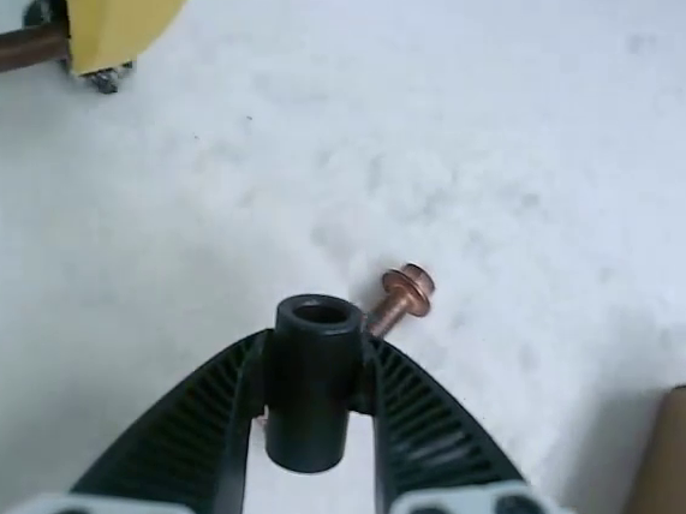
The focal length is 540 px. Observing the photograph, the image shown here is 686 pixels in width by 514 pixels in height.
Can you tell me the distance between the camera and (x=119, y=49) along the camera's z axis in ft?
0.421

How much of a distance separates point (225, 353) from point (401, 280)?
0.271ft

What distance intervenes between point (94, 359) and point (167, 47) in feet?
0.410

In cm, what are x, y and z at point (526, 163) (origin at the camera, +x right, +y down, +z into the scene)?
(8.1, -4.1, 24.0)

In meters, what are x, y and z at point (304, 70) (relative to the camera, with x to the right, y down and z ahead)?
(-0.016, -0.078, 0.229)

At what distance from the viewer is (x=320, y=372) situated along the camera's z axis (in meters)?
0.120

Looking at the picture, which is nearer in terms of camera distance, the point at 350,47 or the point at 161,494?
the point at 161,494

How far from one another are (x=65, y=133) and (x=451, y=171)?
0.147 metres

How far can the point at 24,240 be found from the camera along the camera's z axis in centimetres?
17.2

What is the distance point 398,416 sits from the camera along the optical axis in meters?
0.100

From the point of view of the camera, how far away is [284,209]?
0.656 feet

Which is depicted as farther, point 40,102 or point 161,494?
point 40,102

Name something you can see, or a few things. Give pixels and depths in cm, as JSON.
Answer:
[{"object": "held sleeve", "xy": [308, 392], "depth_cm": 12.1}, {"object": "loose bolt", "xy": [404, 294], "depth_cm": 18.7}]

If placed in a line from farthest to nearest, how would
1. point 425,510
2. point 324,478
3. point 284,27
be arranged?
point 284,27, point 324,478, point 425,510

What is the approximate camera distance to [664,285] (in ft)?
0.768

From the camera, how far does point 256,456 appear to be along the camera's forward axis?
0.540 feet

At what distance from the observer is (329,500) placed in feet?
0.540

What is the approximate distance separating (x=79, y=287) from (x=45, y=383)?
3.0 centimetres
